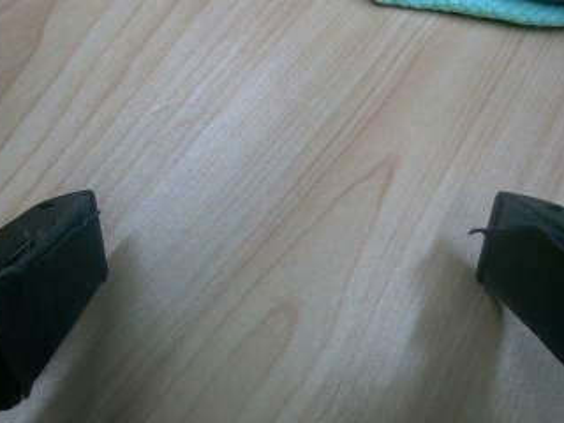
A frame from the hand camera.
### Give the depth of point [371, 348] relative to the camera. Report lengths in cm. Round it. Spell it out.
nine centimetres

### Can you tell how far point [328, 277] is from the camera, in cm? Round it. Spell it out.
ten centimetres

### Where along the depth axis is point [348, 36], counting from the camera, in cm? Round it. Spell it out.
thirteen centimetres

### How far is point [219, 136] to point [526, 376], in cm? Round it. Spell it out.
ten centimetres

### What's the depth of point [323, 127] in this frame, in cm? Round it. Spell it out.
eleven centimetres

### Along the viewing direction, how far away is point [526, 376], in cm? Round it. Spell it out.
nine centimetres

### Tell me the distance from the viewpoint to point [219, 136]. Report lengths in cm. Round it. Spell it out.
eleven centimetres

